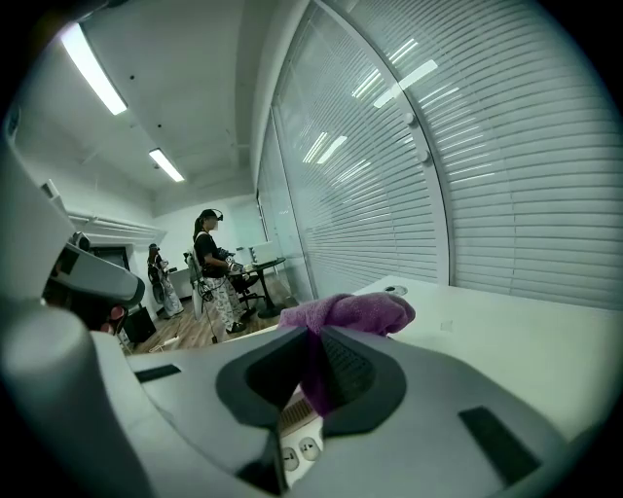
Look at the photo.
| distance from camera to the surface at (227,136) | 2.43 m. |
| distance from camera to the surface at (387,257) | 0.49 m. |
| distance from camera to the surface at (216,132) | 2.21 m. |
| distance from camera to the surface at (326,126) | 0.58 m. |
